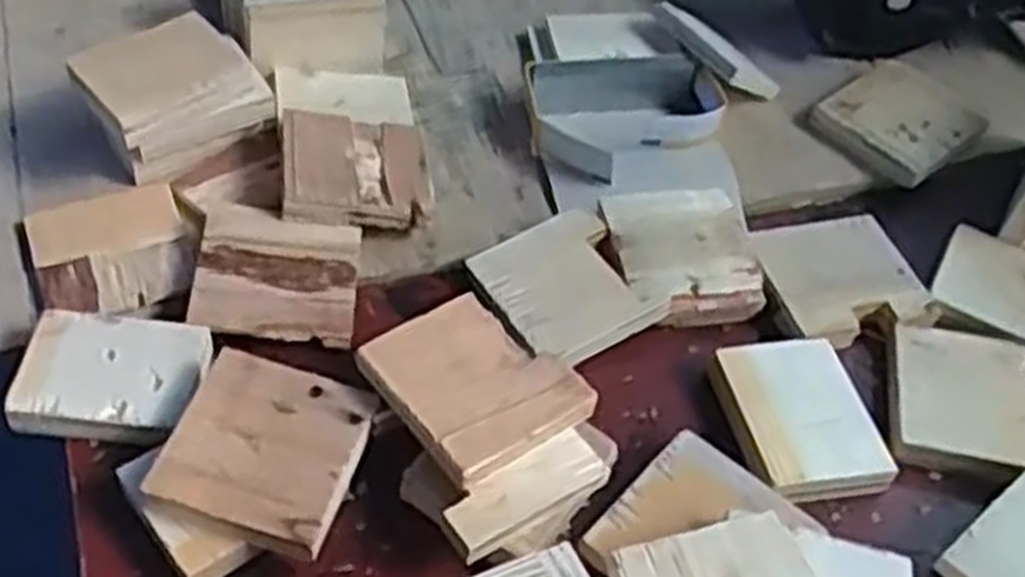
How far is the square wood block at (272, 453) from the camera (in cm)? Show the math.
Edges: (183, 413), (350, 487)
True span: about 8.9 cm
Apparent span = sqrt((350 - 183)^2 + (487 - 413)^2) = 183 px
Focal length: about 1080 px
Distance from the camera = focal length * true span / apparent span = 1080 * 8.9 / 183 = 52.5 cm
